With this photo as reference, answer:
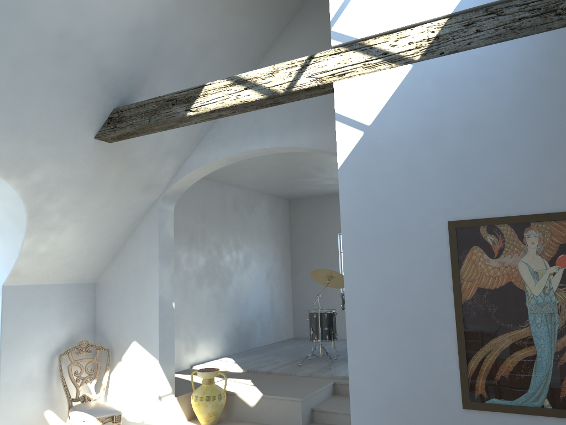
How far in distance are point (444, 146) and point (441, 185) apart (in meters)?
0.23

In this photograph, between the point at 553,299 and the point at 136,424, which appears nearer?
the point at 553,299

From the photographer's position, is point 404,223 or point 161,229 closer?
point 404,223

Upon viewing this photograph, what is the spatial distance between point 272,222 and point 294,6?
5616 mm

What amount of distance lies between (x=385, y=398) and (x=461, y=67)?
6.64ft

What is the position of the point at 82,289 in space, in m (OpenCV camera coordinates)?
(-2.39, 0.91, 5.84)

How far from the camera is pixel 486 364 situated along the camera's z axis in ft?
8.82

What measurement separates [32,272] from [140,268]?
112 centimetres

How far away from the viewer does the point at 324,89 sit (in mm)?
3468

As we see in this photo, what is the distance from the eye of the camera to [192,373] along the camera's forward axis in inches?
227

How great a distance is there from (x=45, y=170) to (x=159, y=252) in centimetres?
166

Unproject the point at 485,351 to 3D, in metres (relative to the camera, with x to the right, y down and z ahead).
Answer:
(1.11, 0.76, 2.70)

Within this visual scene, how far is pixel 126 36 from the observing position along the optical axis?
392 cm

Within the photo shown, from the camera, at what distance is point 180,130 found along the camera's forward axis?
510cm

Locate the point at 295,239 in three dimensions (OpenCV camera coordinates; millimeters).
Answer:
(280, 577, 10559)

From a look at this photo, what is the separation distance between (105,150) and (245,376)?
364 cm

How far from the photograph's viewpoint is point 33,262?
5.05 metres

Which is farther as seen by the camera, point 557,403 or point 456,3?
point 456,3

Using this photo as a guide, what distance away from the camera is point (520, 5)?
281cm

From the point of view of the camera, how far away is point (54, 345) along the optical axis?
5454 mm

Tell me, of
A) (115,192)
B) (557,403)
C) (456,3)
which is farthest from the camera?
(115,192)

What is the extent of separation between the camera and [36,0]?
3.29m

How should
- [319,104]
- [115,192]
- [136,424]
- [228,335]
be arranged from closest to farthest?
[319,104], [115,192], [136,424], [228,335]
